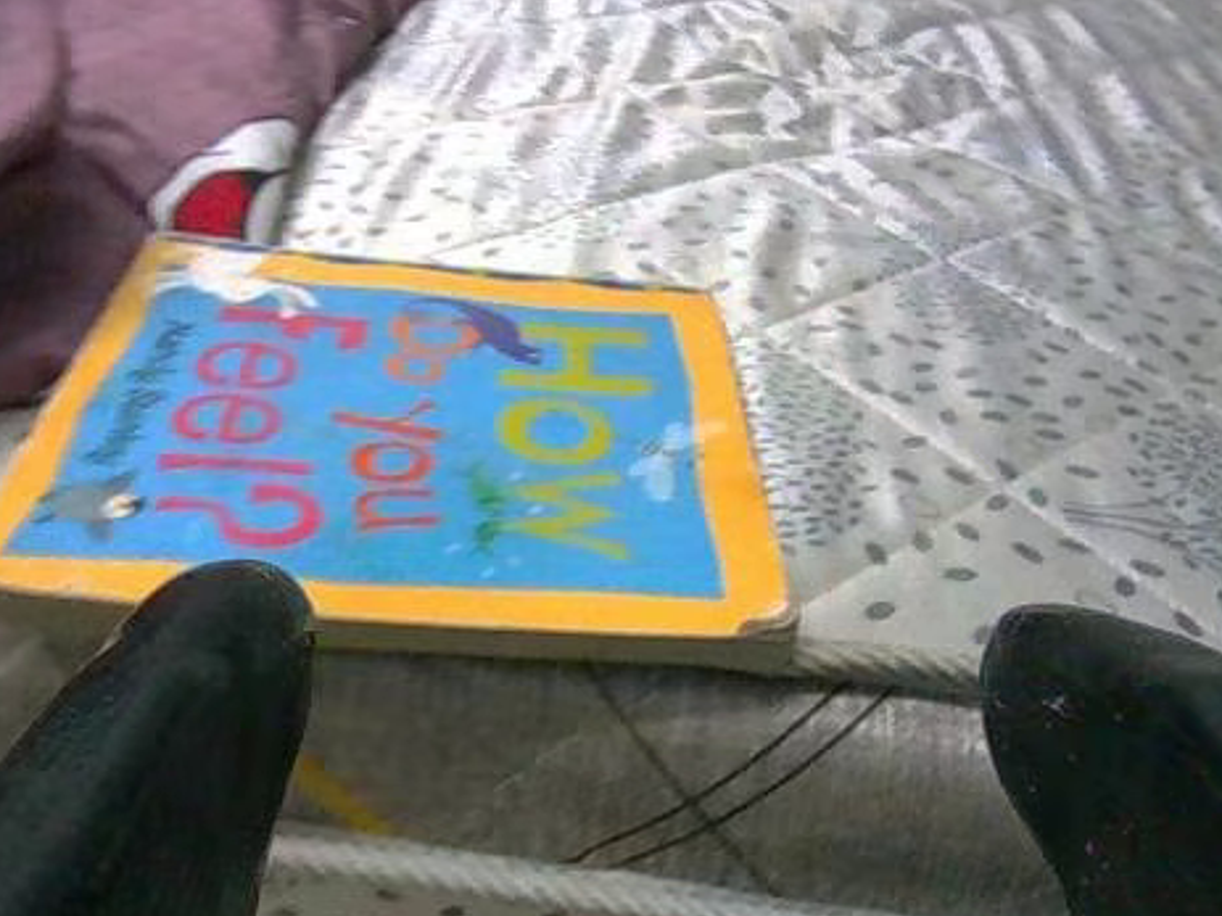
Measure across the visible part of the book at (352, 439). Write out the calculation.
Actual size ≈ 18.7 cm
Edge pixels: (43, 411), (755, 477)
Size in the image = √((755 - 43)² + (477 - 411)²) = 715 px
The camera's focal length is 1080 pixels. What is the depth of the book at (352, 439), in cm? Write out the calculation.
Depth = focal length · actual size / size in the image = 1080 · 18.7 / 715 = 28.2 cm
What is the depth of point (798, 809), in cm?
25.8
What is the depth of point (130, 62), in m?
0.419
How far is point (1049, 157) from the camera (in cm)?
50.1
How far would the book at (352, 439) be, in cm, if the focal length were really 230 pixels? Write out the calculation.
Depth = focal length · actual size / size in the image = 230 · 18.7 / 715 = 6.0 cm
